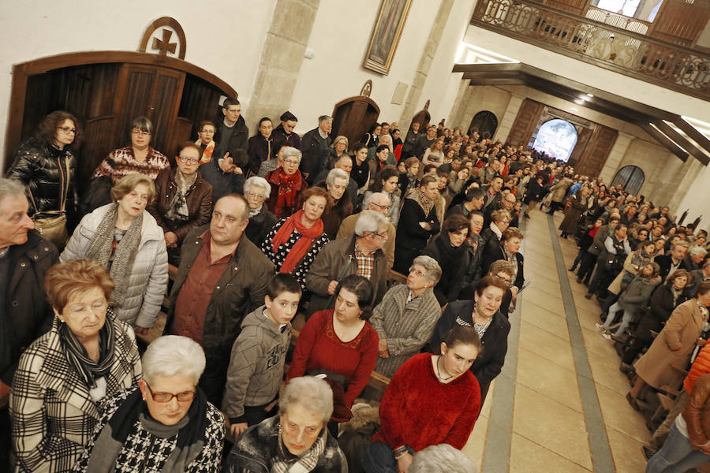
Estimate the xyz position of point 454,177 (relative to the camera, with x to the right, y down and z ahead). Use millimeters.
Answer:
(1837, -1090, 9023)

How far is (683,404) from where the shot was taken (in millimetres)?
5270

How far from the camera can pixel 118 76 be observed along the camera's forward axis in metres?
4.82

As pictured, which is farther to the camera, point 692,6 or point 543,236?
point 692,6

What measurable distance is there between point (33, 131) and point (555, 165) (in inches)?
908

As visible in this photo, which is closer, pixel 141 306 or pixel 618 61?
pixel 141 306

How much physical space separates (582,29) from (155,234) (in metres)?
18.0

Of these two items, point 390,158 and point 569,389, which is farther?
point 390,158

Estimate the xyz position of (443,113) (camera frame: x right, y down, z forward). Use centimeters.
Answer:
(391, -540, 2142)

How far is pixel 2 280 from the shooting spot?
2521 millimetres

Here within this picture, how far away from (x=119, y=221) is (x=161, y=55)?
2653mm

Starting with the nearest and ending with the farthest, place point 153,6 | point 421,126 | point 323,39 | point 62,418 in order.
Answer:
point 62,418 < point 153,6 < point 323,39 < point 421,126

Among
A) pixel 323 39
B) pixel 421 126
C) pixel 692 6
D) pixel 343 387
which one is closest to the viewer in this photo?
pixel 343 387

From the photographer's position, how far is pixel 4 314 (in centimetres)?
255

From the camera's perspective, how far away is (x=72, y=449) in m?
2.44

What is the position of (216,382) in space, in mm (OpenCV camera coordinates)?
(-981, 1037, 3447)

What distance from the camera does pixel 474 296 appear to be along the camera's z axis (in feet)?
13.0

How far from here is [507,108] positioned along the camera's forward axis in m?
27.4

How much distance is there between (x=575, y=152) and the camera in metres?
27.3

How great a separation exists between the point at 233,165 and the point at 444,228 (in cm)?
226

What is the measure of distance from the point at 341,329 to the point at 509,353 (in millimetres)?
4707

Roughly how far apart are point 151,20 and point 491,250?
4280 millimetres

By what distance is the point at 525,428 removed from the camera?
546 centimetres
